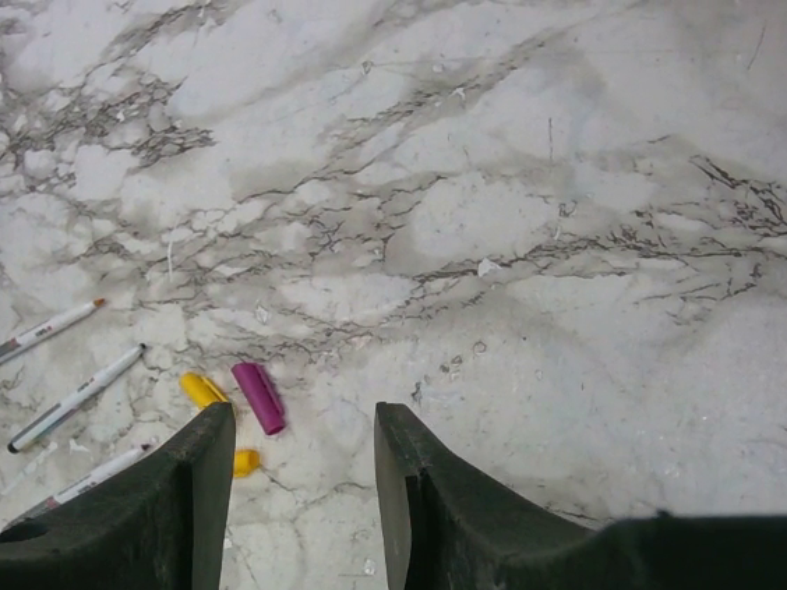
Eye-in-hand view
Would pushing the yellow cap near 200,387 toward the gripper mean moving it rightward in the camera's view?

yes

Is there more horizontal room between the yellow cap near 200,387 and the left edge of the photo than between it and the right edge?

no

